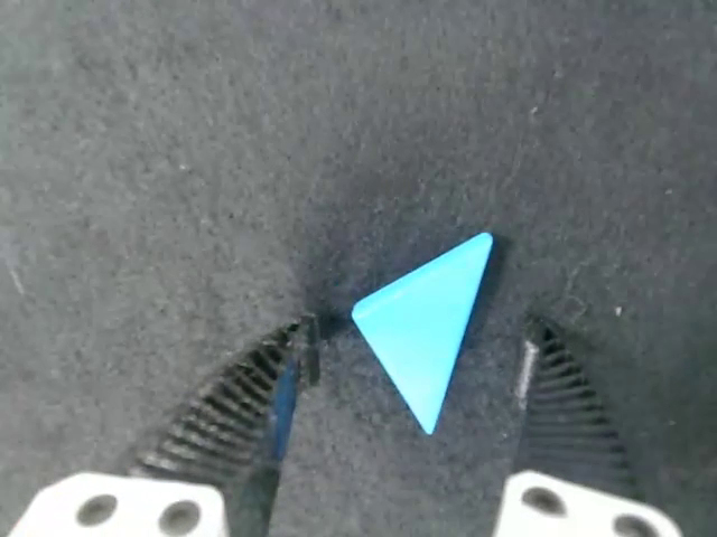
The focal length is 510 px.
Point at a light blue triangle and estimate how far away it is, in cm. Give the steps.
Location: (428, 322)
Endpoints: (360, 300), (464, 335)
Size in the image = sqrt((464 - 360)**2 + (335 - 300)**2) = 110 px
True size ~ 2.4 cm
Depth = focal length * true size / size in the image = 510 * 2.4 / 110 = 11.1 cm
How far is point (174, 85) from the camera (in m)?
0.11
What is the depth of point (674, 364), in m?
0.11
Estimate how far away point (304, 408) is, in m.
0.13
